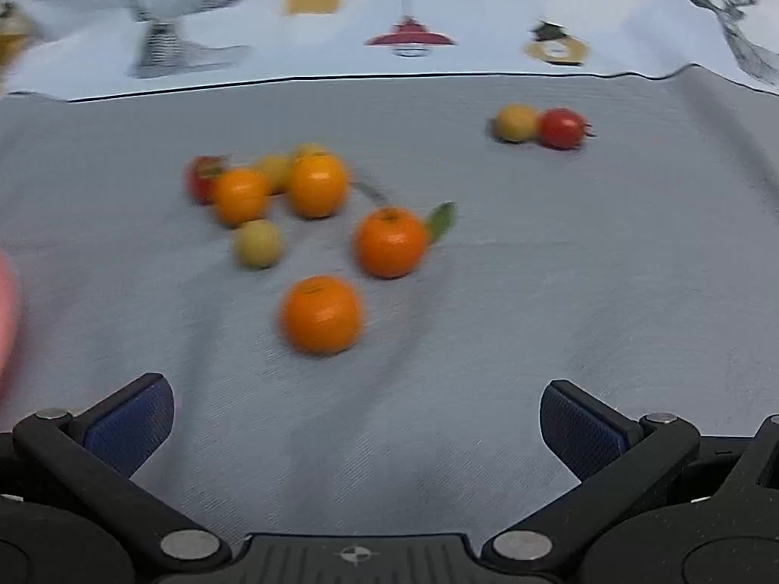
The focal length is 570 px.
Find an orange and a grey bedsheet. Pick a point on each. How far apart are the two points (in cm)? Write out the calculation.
Orange: at (323, 310), depth: about 26.0 cm
Grey bedsheet: at (738, 256), depth: about 28.8 cm
Difference across the image: about 24.8 cm
Depth difference = 28.8 - 26.0 = 2.8 cm
Distance = sqrt(difference across the image^2 + depth difference^2) = sqrt(24.8^2 + 2.8^2) = 25.0 cm
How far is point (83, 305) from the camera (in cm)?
30.0
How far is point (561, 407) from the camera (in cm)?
11.8
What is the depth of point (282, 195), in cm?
36.0
